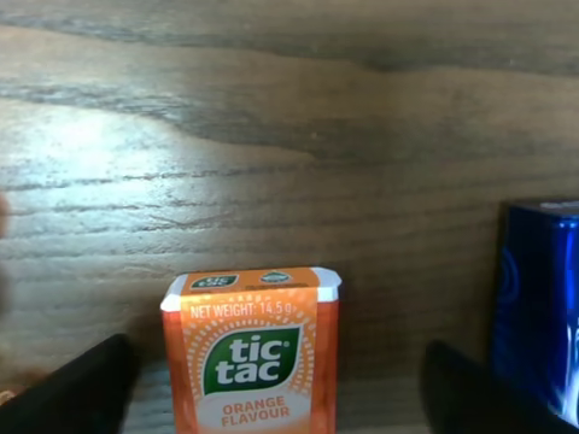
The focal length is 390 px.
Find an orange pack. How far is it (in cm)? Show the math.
Location: (249, 320)
Edge pixels: (168, 350), (335, 350)
Size in the image = 335 - 168 = 167 px
True size ~ 3.7 cm
Depth = focal length * true size / size in the image = 390 * 3.7 / 167 = 8.6 cm
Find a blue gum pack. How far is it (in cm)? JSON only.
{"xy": [575, 355], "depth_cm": 8.2}
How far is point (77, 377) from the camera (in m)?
0.076
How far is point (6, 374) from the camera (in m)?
0.098
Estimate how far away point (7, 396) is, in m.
0.095
